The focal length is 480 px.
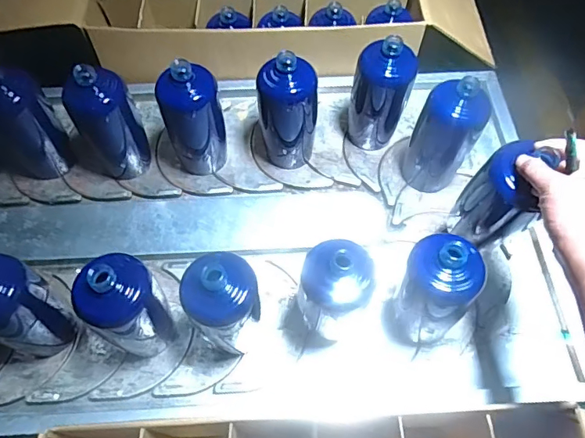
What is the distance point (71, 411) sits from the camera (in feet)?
1.935

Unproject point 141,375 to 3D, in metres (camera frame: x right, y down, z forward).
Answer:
(-0.191, 0.198, 0.608)

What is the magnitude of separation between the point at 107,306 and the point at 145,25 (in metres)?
0.503

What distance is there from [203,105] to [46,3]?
355 mm

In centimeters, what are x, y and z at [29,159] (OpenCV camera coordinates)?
(-39.0, -8.8, 71.2)

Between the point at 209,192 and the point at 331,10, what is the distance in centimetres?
35.8

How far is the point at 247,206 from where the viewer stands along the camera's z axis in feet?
2.342

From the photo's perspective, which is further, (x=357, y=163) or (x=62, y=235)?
(x=357, y=163)

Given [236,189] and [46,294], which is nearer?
[46,294]

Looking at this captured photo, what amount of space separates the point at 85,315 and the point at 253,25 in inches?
21.24

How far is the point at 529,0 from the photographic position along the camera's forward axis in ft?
5.051

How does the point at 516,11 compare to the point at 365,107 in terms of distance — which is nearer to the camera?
the point at 365,107

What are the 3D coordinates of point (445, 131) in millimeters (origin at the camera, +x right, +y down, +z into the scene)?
(205, -118, 643)

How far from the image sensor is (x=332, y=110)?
2.658 feet

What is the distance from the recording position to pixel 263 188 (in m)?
0.745

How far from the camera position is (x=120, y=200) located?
0.724 meters

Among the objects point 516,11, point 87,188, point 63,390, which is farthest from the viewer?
point 516,11

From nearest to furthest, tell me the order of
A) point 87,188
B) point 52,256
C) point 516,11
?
point 52,256 < point 87,188 < point 516,11

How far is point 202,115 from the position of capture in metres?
0.665

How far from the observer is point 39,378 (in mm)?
605

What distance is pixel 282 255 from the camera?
679 millimetres

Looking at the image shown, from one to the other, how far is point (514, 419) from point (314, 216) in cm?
38.6

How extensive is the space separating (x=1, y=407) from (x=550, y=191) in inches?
25.92
